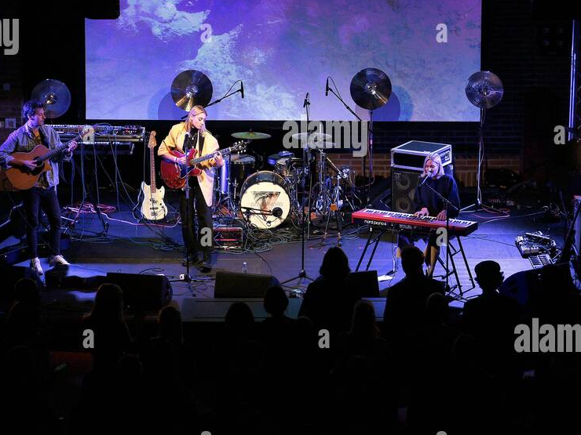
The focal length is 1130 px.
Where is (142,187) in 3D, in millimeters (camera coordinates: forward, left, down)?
(13086, 1702, -345)

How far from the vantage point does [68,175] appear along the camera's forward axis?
1497 cm

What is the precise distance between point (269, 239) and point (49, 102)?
9.58ft

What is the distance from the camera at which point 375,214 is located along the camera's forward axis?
10.7 m

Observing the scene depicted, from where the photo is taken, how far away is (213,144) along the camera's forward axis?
11618mm

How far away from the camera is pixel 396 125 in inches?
586

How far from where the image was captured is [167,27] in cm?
1449

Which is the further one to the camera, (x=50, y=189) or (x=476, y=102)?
(x=476, y=102)

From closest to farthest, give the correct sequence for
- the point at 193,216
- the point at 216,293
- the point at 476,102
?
the point at 216,293, the point at 193,216, the point at 476,102

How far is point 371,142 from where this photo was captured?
13.3 meters

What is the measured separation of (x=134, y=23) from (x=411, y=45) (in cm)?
356

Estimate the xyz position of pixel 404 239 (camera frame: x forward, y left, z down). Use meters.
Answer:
(11.43, -1.15, 0.22)

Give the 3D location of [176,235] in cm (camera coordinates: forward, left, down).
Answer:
(1310, 131, 21)

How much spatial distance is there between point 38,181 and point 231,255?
2.28 metres

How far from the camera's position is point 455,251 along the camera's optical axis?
12.1 metres

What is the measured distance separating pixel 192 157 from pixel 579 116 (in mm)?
4678

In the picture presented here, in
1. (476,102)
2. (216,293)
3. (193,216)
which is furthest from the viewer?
(476,102)

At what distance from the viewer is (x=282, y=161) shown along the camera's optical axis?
507 inches

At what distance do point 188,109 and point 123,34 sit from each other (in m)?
3.12

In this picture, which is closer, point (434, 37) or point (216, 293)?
point (216, 293)

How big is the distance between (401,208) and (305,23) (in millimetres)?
2958

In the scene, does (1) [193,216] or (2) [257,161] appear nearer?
(1) [193,216]

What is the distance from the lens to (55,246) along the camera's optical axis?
1175cm
